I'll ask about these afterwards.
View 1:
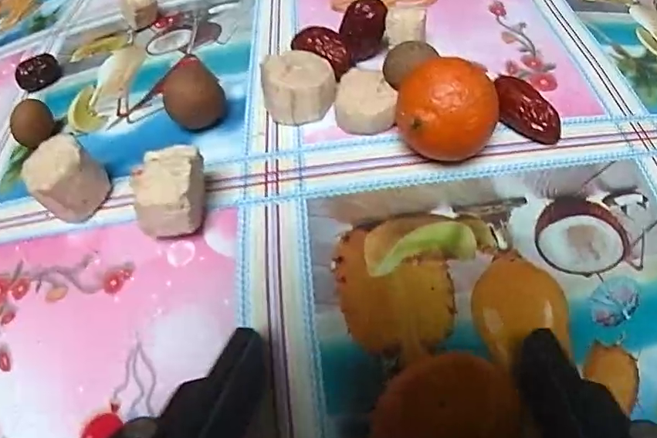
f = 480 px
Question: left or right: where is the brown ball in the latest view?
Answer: left

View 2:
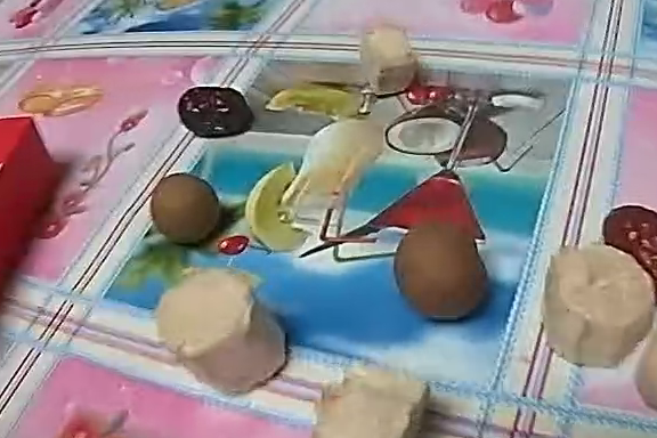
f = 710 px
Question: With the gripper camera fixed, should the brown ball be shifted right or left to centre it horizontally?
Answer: left

